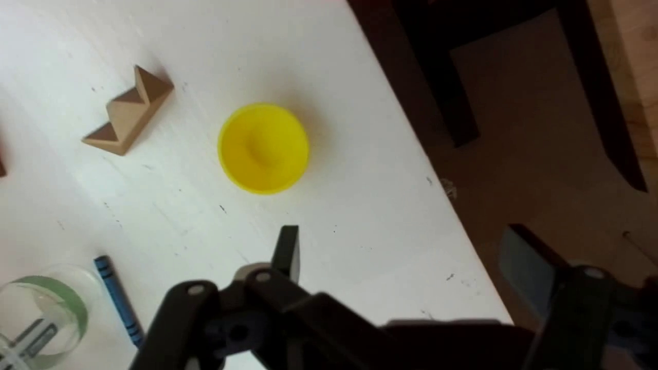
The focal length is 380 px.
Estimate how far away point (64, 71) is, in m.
0.259
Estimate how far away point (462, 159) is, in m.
1.035
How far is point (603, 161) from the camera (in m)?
1.084
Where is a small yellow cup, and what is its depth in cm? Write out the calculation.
Position in the image: (263, 140)
Edge pixels: (218, 149), (309, 149)
Span in pixels = 309 - 218 = 91 px
Actual span: about 5.9 cm
Depth = focal length * actual span / span in pixels = 380 * 5.9 / 91 = 24.6 cm
